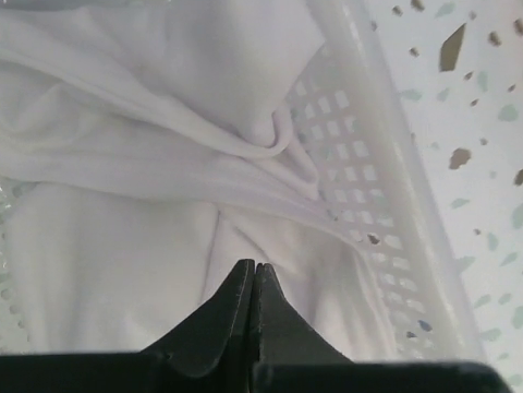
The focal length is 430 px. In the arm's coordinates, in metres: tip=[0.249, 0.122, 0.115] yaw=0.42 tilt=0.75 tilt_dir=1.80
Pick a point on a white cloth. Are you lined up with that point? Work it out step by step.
White cloth: at (151, 104)
Going straight down, the gripper lands at: (235, 233)
Error right in the image ≈ -0.037 m
Error up in the image ≈ 0.061 m
Image right, in the arm's axes = (cos(yaw), sin(yaw)) = (cos(0.42), sin(0.42)) = (0.913, 0.408)
Image up, in the arm's axes = (-sin(yaw), cos(yaw)) = (-0.408, 0.913)
Move = error right × image right + error up × image up = -0.037 × (0.913, 0.408) + 0.061 × (-0.408, 0.913) = (-0.059, 0.041) m
Goal = tip + move = (0.249, 0.122) + (-0.059, 0.041) = (0.190, 0.163) m
Length of the move = √((-0.059)² + 0.041²) = 0.072 m
Lined up (within 0.02 m)? 0.072 ≥ 0.02, so no
